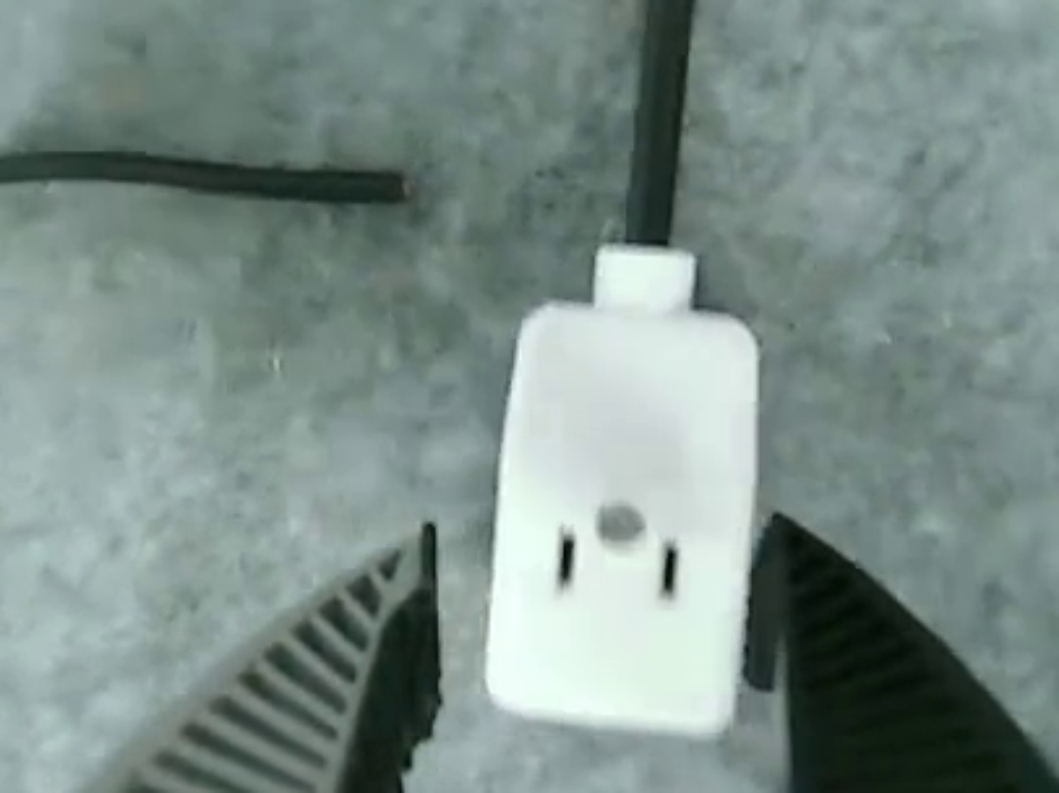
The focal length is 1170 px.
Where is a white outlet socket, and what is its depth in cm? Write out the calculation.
Pixel: (622, 439)
Edges: (606, 726), (647, 248)
Apparent size = √((647 - 606)² + (726 - 248)²) = 480 px
True size ≈ 5.6 cm
Depth = focal length · true size / apparent size = 1170 · 5.6 / 480 = 13.7 cm
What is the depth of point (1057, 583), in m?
0.155
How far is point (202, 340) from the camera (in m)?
0.165
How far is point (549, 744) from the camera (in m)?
0.173
